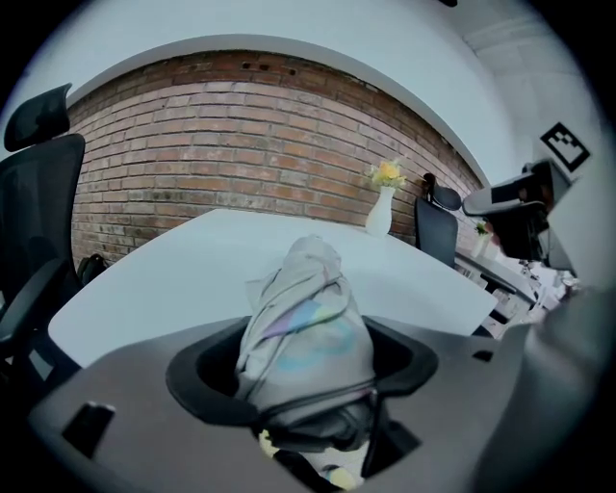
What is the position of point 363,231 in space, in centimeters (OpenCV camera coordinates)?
(23.7, -6.5, 60.8)

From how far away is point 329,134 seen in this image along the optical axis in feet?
1.707

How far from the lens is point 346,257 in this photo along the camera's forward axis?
1.021ft

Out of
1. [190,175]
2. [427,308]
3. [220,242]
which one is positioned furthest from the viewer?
[190,175]

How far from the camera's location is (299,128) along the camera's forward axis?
1.606 feet

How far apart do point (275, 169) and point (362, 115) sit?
1.566 feet

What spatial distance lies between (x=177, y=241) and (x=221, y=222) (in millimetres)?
160

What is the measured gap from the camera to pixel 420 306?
0.183 m

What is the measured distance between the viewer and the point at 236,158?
483mm

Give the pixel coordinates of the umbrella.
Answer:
(309, 317)

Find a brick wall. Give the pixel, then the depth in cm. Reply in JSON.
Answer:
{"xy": [241, 134], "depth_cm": 45.1}

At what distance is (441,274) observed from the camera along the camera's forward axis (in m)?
0.313

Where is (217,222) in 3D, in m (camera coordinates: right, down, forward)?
(-0.260, -0.067, 0.370)

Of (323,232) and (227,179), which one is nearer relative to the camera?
(323,232)

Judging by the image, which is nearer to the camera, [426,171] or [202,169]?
[202,169]

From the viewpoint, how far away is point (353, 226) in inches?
26.32

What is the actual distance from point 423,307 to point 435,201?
747 mm

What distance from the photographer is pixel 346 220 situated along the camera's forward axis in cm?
68.7

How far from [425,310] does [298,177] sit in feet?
1.932
